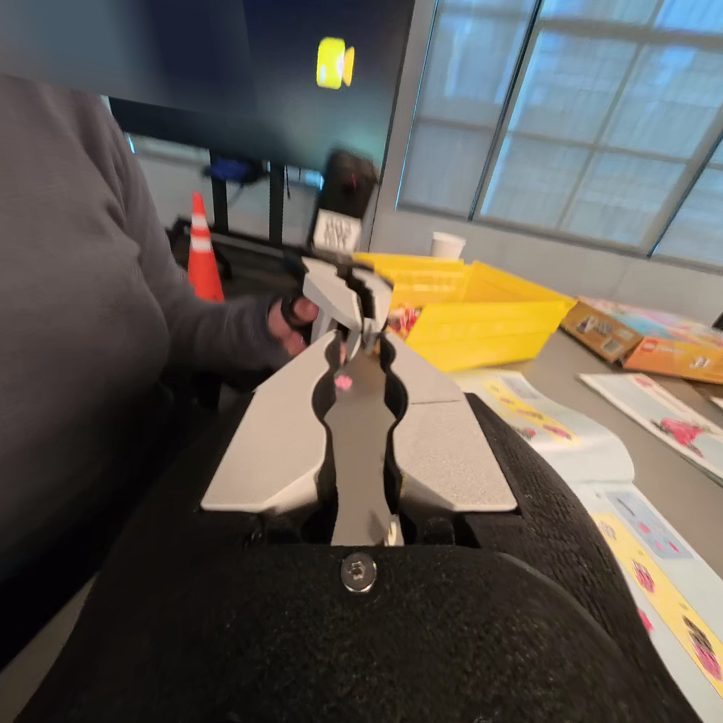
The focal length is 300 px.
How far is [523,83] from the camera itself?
235.5 centimetres

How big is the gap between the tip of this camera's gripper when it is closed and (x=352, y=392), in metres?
0.192

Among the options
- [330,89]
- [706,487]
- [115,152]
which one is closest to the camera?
[115,152]

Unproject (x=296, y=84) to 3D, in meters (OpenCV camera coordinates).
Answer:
(-0.300, -1.277, 1.399)

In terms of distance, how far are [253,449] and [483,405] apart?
6.6cm

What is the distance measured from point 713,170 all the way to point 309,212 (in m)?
3.243

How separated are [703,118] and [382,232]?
8.093ft

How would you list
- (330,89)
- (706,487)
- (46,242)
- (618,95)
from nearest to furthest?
(46,242), (706,487), (330,89), (618,95)

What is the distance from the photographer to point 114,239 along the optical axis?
252 mm

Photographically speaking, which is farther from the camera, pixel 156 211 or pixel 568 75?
pixel 568 75

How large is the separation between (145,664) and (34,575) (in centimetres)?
33.9

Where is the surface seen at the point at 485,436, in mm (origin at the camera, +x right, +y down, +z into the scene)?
(33, 20, 80)

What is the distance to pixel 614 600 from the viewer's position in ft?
0.164

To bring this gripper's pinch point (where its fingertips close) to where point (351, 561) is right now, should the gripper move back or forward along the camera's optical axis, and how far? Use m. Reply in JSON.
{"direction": "back", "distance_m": 0.101}

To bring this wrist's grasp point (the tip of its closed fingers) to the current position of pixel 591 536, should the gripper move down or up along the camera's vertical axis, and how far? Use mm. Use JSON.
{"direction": "down", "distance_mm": 47}

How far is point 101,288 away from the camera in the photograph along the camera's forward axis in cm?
23.6

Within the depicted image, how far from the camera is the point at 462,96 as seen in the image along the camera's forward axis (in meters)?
2.472

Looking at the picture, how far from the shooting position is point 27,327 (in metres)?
0.191

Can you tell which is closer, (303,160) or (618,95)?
(303,160)

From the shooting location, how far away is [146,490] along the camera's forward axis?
1.069 feet

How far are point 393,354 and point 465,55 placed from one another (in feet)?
11.037

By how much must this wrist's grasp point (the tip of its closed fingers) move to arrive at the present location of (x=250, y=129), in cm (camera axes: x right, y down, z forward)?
(-56.4, -116.4, 138.6)

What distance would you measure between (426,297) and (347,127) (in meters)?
1.349

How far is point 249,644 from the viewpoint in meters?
0.043

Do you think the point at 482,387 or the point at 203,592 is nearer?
the point at 203,592

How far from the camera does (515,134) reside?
2502 mm

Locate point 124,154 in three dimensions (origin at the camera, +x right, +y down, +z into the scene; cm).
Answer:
(-21.7, -18.9, 27.8)
